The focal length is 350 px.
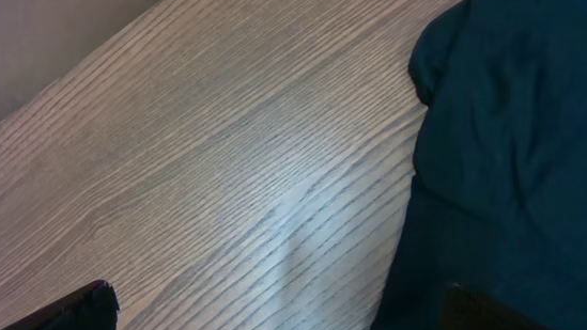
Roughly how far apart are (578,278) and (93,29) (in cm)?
48.5

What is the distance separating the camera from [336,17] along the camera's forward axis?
337mm

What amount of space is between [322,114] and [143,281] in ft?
0.735

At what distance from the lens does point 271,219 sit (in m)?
0.306

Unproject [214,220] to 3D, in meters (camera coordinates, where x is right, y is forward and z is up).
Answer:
(-0.072, 0.312, -0.051)

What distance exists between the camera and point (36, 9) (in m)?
0.309

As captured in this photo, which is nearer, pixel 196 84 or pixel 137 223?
pixel 137 223

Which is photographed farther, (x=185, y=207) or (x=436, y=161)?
(x=185, y=207)

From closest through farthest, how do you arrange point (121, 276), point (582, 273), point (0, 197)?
point (582, 273), point (121, 276), point (0, 197)

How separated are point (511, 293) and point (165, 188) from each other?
30.1 centimetres

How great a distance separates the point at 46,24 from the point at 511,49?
41.9 centimetres

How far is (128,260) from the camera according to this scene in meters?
0.315

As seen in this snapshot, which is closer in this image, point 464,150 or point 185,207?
point 464,150

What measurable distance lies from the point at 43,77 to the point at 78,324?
38.8 cm

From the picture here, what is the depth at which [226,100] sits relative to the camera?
1.098ft

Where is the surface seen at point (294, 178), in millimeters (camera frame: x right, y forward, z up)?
(1, 310, -13)

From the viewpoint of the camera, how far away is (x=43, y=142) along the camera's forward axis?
354 millimetres

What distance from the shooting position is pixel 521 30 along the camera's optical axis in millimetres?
293

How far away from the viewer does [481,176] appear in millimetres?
277

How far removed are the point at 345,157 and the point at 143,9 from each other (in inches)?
10.74

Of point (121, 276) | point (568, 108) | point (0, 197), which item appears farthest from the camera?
point (0, 197)

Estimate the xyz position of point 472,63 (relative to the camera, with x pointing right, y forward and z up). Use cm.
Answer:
(14.5, 29.0, 8.3)

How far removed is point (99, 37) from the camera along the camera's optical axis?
1.201 feet
